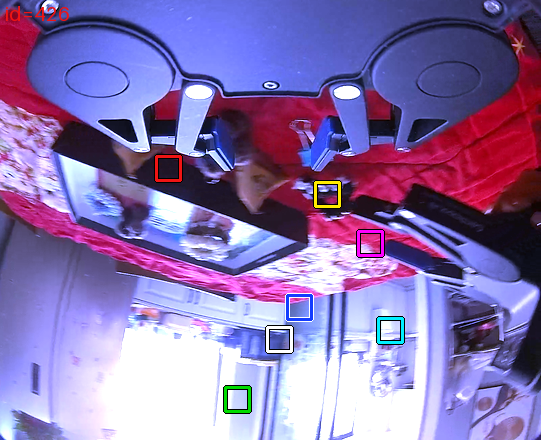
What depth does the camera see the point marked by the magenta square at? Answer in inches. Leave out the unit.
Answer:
14.9
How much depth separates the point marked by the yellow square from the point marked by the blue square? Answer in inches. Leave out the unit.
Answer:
84.2
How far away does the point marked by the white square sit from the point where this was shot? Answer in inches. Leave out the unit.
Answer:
86.0
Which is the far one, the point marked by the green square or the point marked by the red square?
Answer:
point marked by the green square
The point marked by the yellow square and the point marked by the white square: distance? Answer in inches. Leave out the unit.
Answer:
88.2
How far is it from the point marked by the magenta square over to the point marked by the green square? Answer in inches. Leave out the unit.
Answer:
96.6
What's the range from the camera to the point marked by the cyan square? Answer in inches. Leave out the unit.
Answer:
106.4
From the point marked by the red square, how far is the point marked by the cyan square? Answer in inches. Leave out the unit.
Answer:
126.9
